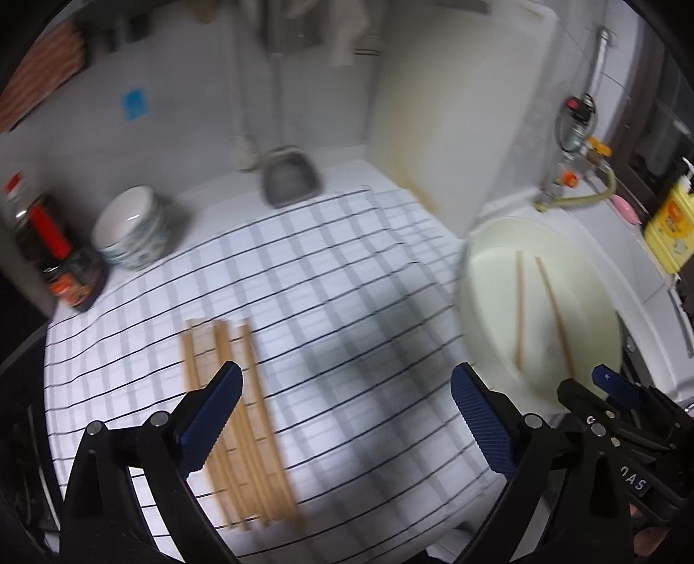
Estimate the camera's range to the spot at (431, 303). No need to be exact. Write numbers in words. Thirty-three centimetres
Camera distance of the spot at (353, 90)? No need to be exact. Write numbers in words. Thirty-eight centimetres
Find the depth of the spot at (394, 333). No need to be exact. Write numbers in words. Thirty-one centimetres
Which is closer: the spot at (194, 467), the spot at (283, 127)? The spot at (194, 467)
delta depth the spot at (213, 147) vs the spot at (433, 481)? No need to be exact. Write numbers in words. Thirteen centimetres
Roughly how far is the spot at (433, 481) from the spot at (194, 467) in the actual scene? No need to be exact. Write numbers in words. Twenty-five centimetres
